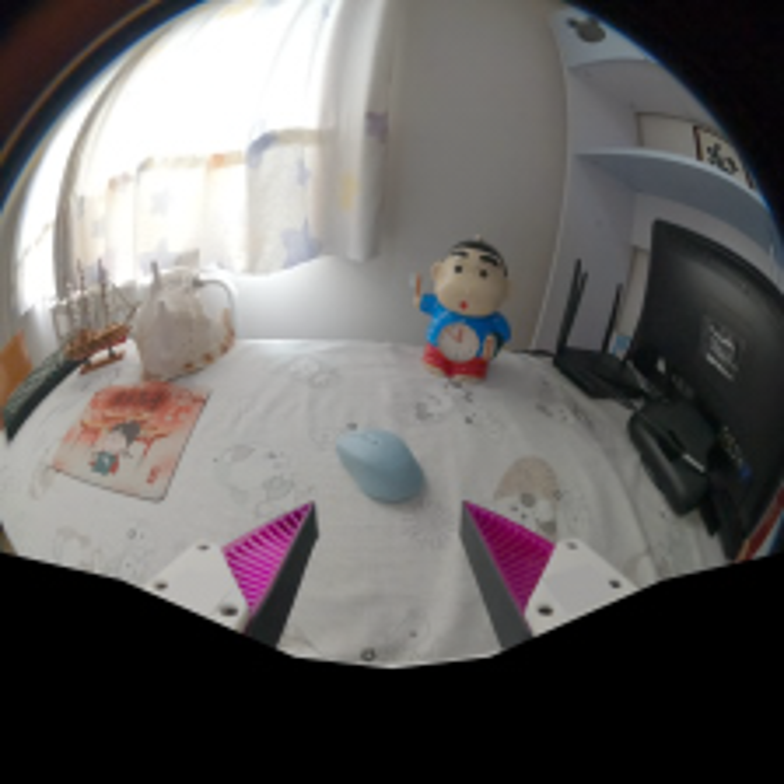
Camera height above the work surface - 0.249 m
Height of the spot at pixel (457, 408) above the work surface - 0.000 m
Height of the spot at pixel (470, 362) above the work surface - 0.032 m
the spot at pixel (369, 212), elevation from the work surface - 0.234 m
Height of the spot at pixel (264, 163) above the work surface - 0.348 m
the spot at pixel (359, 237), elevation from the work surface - 0.178 m
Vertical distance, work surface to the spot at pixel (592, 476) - 0.000 m
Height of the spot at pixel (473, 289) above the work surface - 0.153 m
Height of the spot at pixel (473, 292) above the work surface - 0.149 m
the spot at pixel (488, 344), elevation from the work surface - 0.070 m
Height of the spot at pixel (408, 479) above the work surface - 0.021 m
